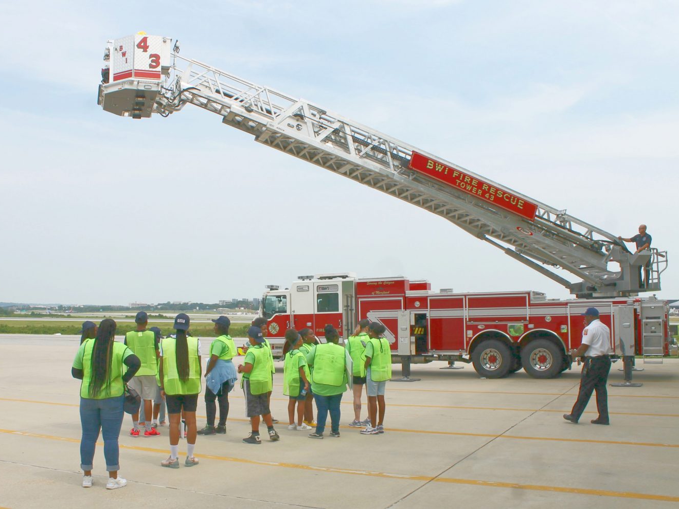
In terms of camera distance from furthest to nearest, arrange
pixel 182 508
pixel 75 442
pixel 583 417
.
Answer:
pixel 583 417 → pixel 75 442 → pixel 182 508

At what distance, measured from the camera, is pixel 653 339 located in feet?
53.1

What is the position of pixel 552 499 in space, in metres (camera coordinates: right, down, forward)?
(2.00, 2.31, 6.36)

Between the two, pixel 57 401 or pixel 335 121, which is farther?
pixel 335 121

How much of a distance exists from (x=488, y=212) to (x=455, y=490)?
11.4 metres

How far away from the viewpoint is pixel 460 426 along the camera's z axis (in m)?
10.4

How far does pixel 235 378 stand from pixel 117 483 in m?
2.80

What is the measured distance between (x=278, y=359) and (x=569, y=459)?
12.3 metres

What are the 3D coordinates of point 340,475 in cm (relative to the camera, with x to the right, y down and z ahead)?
(1, 242, 734)

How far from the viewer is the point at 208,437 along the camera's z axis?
9593 mm

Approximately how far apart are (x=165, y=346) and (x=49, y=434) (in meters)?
3.30

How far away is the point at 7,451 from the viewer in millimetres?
8617

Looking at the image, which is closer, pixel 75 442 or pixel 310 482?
pixel 310 482

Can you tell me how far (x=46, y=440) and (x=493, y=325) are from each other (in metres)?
11.6

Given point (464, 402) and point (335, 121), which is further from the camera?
point (335, 121)

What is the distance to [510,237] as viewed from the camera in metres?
17.6

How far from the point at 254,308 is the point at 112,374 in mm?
14328

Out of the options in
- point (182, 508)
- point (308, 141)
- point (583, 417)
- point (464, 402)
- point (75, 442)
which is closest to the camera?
point (182, 508)

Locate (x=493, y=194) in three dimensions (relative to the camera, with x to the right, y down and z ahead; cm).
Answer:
(387, -151, 1695)

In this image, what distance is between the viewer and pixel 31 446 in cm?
903

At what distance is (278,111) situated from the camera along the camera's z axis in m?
16.9

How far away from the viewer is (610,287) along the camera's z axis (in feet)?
57.6

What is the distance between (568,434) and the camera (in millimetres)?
9669
